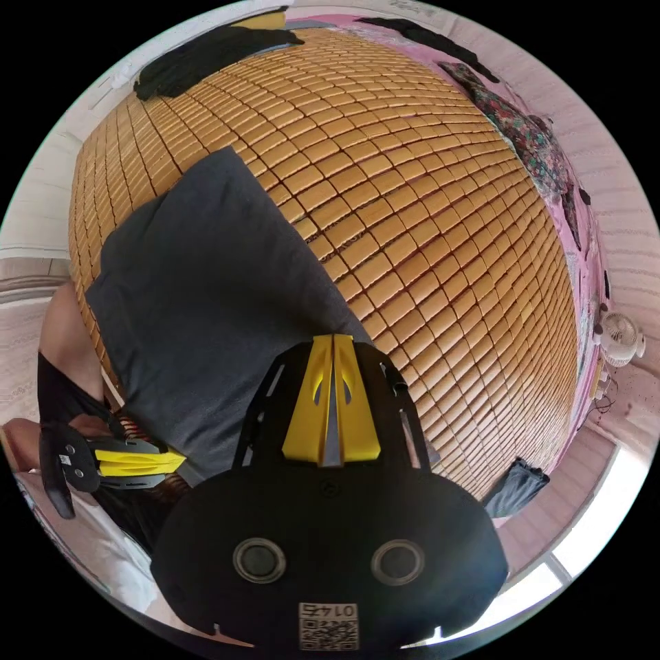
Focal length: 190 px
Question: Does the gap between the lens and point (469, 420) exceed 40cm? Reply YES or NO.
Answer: NO

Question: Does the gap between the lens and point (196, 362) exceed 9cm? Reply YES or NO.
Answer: YES

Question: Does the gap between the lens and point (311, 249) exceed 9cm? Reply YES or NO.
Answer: YES

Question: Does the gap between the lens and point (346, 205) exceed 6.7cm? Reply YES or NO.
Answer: YES

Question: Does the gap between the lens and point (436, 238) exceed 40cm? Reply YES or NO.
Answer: NO

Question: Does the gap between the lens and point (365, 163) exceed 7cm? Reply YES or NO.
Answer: YES

